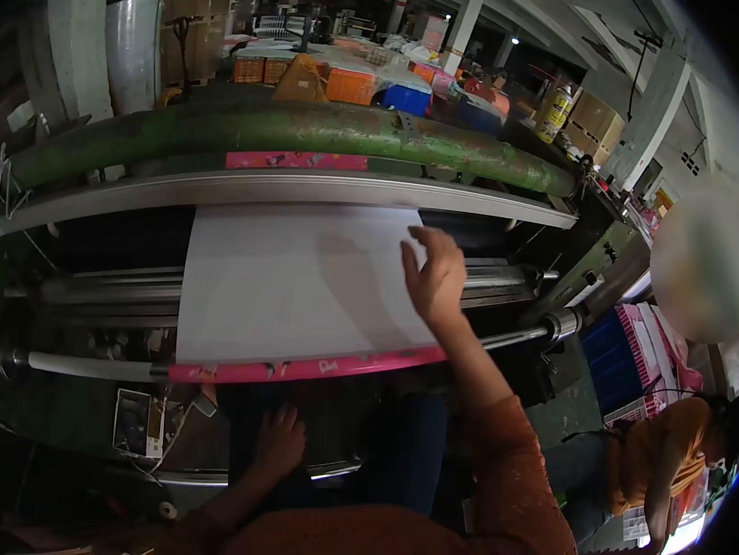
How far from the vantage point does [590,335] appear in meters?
1.668

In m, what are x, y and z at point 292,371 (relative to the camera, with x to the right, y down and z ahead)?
(-0.099, 0.122, 0.347)

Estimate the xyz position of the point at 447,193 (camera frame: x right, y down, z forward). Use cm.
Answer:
(12.0, -12.7, 40.7)

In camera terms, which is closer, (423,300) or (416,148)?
(423,300)

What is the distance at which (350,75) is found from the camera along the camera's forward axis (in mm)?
2880

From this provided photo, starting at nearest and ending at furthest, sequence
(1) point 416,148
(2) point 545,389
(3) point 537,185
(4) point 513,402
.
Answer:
(4) point 513,402 < (1) point 416,148 < (3) point 537,185 < (2) point 545,389

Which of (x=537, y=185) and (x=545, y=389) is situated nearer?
(x=537, y=185)

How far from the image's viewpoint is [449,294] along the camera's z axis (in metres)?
0.329

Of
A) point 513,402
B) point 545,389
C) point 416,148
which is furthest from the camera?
point 545,389

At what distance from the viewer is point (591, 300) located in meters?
1.825

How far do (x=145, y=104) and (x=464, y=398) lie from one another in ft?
9.909

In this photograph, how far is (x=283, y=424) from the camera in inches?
16.91

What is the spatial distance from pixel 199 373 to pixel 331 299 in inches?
9.17

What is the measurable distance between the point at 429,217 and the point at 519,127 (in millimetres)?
390

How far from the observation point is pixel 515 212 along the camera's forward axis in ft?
1.519

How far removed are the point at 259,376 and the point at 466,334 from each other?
265 mm

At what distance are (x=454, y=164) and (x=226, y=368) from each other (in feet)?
1.469

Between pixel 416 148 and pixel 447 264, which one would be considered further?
pixel 416 148

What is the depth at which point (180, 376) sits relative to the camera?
0.948ft

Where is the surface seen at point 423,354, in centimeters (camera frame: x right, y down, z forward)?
(8.4, 11.8, 42.0)

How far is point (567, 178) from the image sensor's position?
1.712 ft

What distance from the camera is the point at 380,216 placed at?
58.9cm

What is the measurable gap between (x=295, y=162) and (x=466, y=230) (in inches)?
22.14
